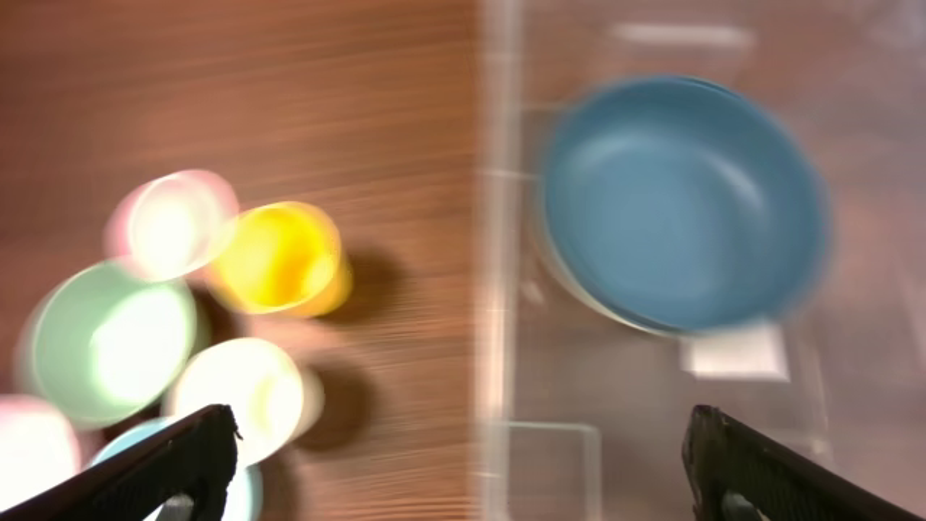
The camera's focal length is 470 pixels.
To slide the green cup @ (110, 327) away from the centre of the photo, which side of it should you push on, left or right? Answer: right
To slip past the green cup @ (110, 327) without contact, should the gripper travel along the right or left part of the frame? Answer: right
